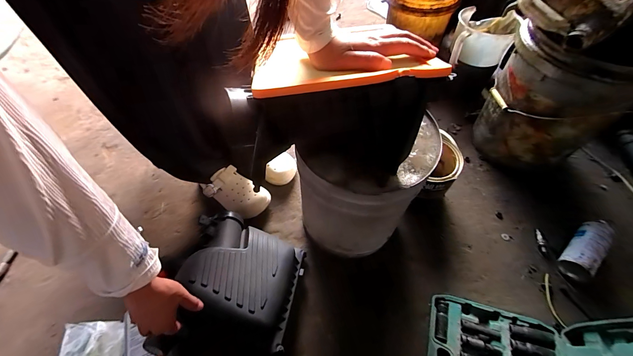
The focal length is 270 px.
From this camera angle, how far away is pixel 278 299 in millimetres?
546

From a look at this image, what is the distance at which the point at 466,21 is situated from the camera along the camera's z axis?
0.898 metres

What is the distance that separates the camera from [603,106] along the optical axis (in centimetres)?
52.7

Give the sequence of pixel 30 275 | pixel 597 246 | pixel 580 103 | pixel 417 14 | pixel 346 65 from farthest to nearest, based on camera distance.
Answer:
pixel 417 14 > pixel 30 275 > pixel 597 246 > pixel 580 103 > pixel 346 65

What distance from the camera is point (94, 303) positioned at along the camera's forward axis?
0.686 m

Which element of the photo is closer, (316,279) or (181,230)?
(316,279)

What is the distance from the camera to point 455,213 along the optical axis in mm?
774

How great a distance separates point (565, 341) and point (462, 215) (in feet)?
1.073

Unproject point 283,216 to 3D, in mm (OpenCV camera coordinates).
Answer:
(-95, 111, 774)

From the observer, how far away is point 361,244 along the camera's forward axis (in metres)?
0.614

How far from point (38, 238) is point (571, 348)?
0.849m

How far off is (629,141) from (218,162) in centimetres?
122.5

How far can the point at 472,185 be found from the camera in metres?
0.825

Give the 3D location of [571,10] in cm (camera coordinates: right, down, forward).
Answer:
(53.4, -34.9, 56.5)

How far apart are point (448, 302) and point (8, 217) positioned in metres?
0.728

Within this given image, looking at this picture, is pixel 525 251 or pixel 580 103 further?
pixel 525 251

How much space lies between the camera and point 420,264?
0.682 metres

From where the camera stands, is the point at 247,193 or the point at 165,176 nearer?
the point at 247,193

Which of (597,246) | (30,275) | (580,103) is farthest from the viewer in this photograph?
(30,275)

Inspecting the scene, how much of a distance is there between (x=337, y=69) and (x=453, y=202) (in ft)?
2.024

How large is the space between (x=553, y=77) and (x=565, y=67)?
0.031 m

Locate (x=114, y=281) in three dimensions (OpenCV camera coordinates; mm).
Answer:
(-237, 121, 318)

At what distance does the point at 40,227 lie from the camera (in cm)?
23.6
